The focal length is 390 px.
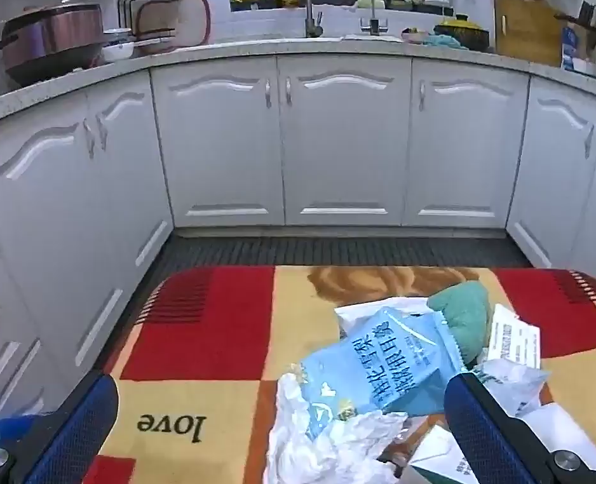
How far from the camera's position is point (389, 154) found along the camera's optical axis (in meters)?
1.380

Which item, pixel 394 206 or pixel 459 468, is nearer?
pixel 459 468

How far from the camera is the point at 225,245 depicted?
5.001 ft

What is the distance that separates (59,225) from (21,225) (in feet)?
0.443

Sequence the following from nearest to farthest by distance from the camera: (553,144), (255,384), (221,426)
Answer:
(221,426)
(255,384)
(553,144)

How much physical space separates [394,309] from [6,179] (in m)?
0.713

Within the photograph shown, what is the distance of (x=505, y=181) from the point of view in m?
1.395

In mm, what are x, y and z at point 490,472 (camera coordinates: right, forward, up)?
(47, 72, -53)

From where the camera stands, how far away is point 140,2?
1542 millimetres

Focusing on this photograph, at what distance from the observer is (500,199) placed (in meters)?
1.433

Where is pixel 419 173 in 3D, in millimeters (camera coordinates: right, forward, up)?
(454, 1408, 262)

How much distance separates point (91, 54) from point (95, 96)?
22.1cm

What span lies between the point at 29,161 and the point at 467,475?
2.795ft

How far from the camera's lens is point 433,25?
154.2 centimetres

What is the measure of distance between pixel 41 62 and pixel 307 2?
44.59 inches

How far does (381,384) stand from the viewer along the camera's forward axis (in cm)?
22.3

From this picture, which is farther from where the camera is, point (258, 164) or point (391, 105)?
point (258, 164)

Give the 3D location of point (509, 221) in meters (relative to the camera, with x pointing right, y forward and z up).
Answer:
(0.873, 1.452, 0.095)

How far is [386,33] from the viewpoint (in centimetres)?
153.9

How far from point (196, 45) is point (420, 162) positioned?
1.168 meters

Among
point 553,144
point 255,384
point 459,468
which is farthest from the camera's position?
point 553,144

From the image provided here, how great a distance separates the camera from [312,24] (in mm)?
1518

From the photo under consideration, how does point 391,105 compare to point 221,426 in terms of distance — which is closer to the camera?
point 221,426
